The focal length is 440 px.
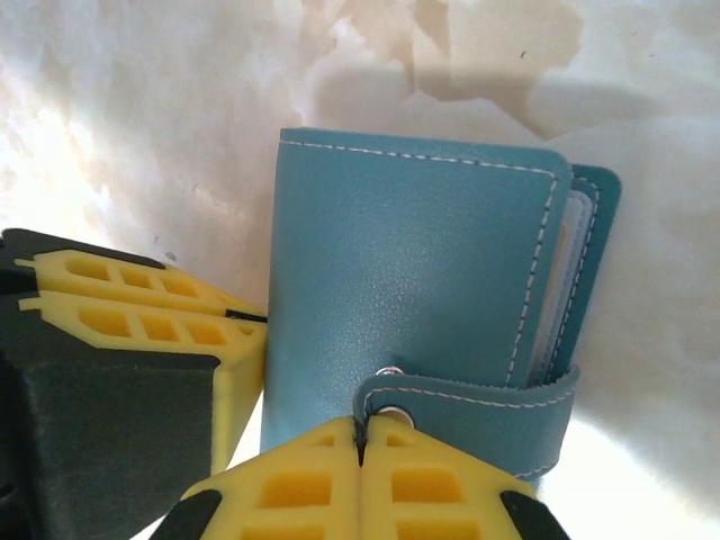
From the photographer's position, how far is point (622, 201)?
0.093 metres

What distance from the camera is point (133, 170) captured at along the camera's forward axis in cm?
16.9

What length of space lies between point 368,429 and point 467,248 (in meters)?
0.039

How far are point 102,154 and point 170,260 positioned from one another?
5.4 cm

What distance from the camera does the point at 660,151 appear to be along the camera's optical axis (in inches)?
3.47

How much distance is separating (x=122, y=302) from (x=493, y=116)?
97 mm

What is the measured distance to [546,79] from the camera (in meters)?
0.096

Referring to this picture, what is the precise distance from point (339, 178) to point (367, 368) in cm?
4.2

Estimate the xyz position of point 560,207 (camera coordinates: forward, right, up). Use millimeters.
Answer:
(76, 35, 12)

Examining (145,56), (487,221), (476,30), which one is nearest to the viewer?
(487,221)

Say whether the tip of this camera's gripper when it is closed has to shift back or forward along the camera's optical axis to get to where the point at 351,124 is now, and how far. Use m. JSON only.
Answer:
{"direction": "forward", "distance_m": 0.027}

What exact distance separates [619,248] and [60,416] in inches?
4.53

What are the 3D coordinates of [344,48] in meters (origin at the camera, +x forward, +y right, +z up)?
(0.118, -0.004, 0.060)

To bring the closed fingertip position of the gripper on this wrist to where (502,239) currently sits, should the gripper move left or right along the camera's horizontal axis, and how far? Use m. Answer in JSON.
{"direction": "right", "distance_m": 0.025}

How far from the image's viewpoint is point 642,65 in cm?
8.7

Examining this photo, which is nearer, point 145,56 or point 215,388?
point 215,388

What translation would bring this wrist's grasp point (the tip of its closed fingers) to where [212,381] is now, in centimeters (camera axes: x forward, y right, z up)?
(0.4, -3.3, 1.2)

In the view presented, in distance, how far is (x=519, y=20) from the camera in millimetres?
96

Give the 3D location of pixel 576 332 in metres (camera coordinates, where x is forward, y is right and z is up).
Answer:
(0.097, 0.047, -0.013)

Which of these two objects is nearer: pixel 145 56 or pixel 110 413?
pixel 110 413

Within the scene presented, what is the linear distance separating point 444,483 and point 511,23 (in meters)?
0.095

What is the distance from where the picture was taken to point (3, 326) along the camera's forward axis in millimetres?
79

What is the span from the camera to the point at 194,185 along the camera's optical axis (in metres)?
0.154

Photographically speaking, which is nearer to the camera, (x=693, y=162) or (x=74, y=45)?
(x=693, y=162)

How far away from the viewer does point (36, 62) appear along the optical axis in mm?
188

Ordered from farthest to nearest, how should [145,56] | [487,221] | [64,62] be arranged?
1. [64,62]
2. [145,56]
3. [487,221]

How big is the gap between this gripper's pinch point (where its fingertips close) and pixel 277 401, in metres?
0.032
